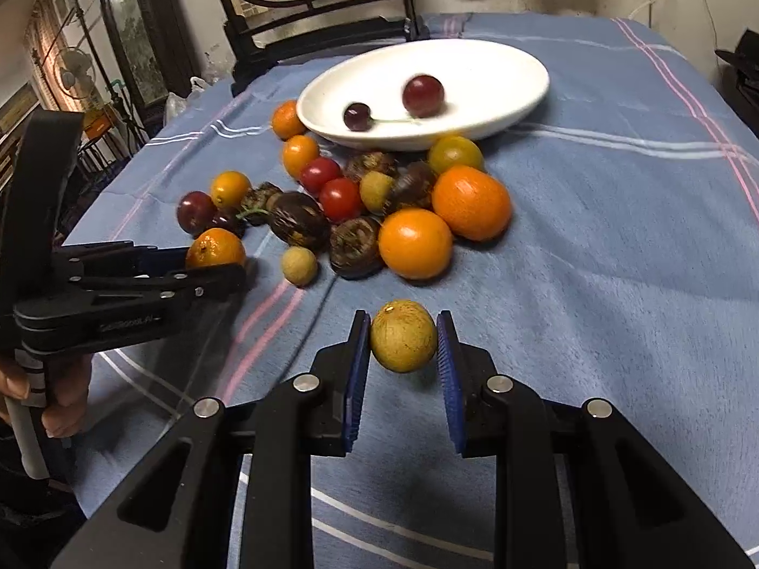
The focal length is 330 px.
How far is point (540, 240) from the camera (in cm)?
17.6
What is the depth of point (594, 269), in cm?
16.1
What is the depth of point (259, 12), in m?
1.008
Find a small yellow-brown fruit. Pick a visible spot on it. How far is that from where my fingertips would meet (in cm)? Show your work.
Where the fingertips would meet: pixel (406, 328), depth ≈ 12.9 cm
Small yellow-brown fruit: pixel (403, 335), depth ≈ 10.9 cm
Forward = object depth - fingertip depth = 10.9 - 12.9 = -2.0 cm
Right of the fingertips ≈ -0.1 cm
Down from the fingertips ≈ -0.3 cm
Total distance = √(forward² + right² + down²) = √((-2.0)² + (-0.1)² + (-0.3)²) = 2.0 cm
